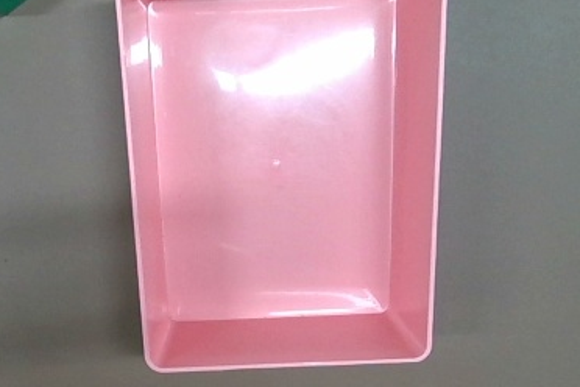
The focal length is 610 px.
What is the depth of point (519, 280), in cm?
58.7
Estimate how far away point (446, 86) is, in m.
0.540
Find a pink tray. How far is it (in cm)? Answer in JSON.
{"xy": [282, 72], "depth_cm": 53.9}
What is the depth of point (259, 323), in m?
0.590
